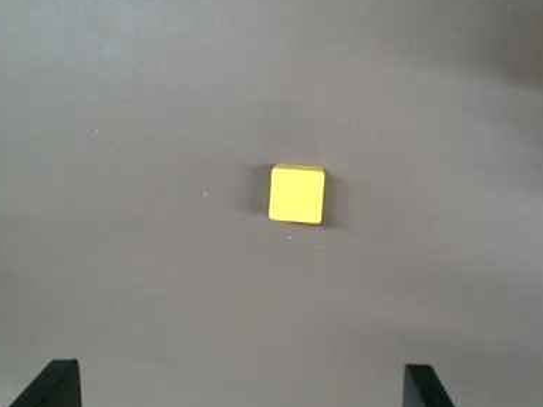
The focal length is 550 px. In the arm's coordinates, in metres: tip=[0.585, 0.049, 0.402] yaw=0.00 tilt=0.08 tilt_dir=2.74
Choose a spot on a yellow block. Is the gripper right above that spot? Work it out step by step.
Yellow block: pixel (297, 185)
Going straight down, the gripper lands at: (296, 207)
Offset right in the picture ≈ 0.002 m
Offset up in the picture ≈ 0.021 m
Picture right, in the arm's axes = (cos(yaw), sin(yaw)) = (cos(0.00), sin(0.00)) = (1.000, 0.000)
Picture up, in the arm's axes = (-sin(yaw), cos(yaw)) = (0.000, 1.000)
Move = offset right * picture right + offset up * picture up = 0.002 * (1.000, 0.000) + 0.021 * (0.000, 1.000) = (0.002, 0.021) m
New position = tip + move = (0.585, 0.049) + (0.002, 0.021) = (0.587, 0.070) m
Length of the move = sqrt(0.002^2 + 0.021^2) = 0.021 m
Lined up (within 0.02 m)? 0.021 >= 0.02, so no
